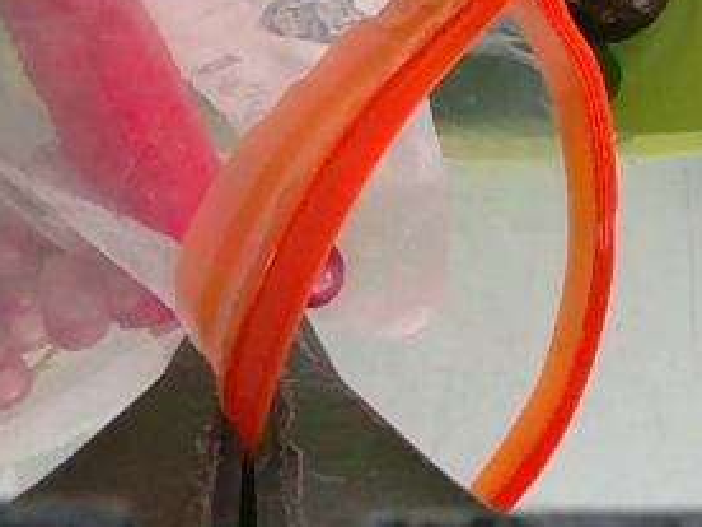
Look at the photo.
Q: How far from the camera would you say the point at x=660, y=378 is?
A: 488 millimetres
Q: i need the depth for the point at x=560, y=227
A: 454 millimetres
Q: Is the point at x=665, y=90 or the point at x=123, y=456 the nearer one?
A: the point at x=123, y=456
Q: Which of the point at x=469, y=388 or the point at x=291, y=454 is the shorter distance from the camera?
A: the point at x=291, y=454
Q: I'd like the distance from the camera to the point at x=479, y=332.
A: 438 millimetres
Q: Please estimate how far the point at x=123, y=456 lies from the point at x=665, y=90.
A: 393 millimetres
